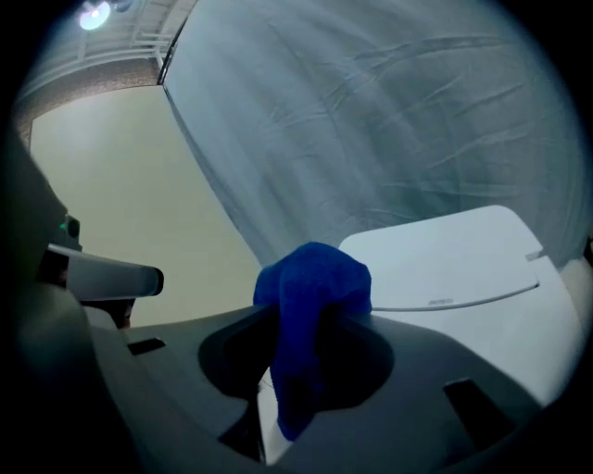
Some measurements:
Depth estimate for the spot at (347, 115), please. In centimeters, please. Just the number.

26.6

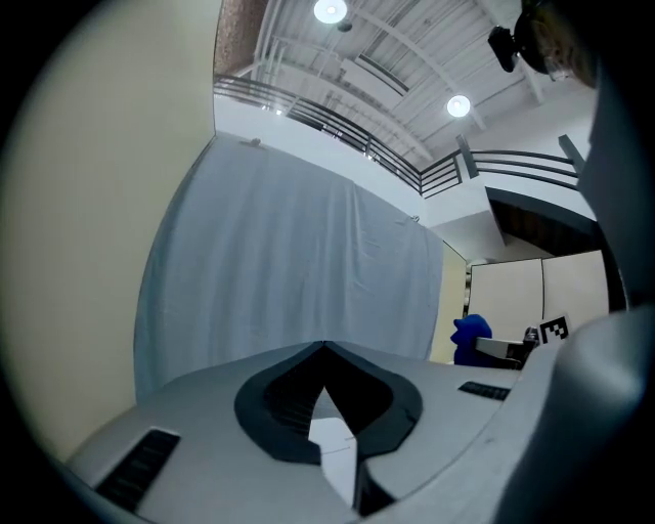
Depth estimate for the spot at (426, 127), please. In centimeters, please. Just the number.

201.4

